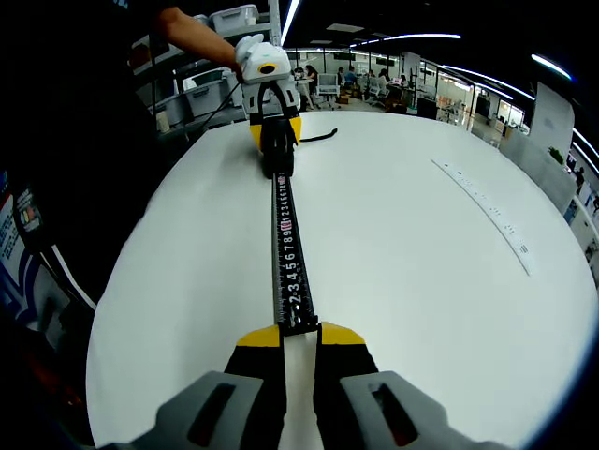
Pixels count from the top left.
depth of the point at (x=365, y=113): 59.9 centimetres
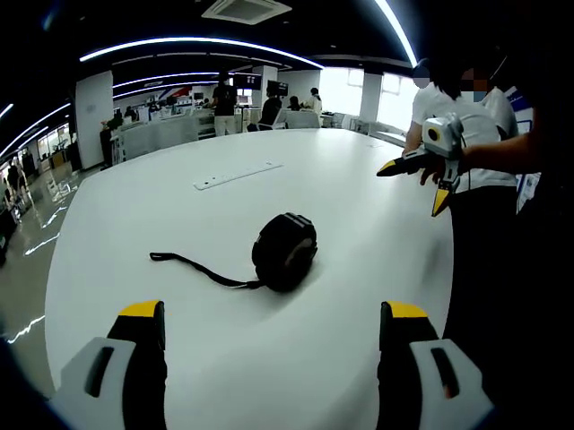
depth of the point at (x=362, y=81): 430.2 centimetres
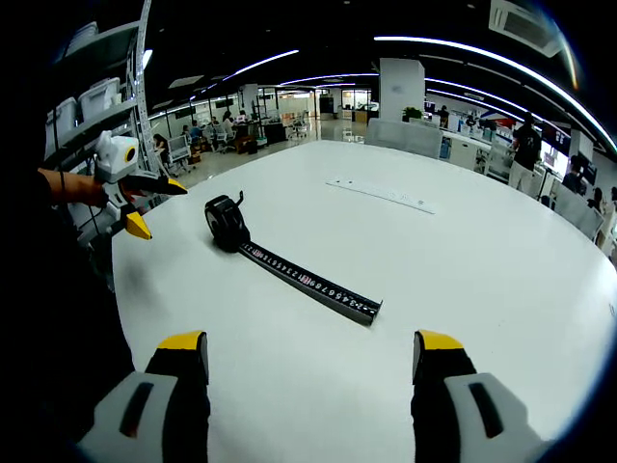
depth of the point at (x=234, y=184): 60.1 centimetres
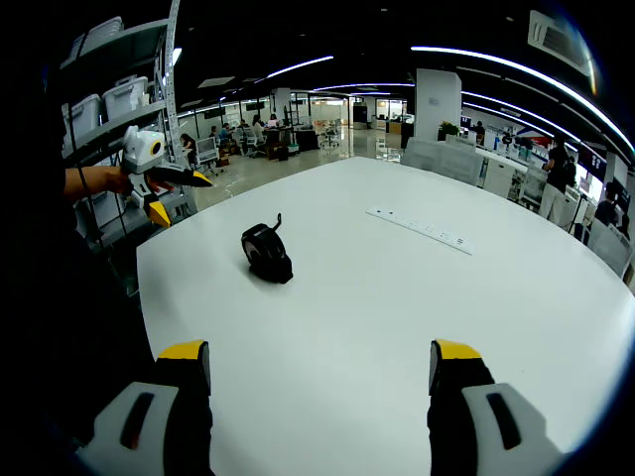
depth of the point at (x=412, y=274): 34.9 centimetres
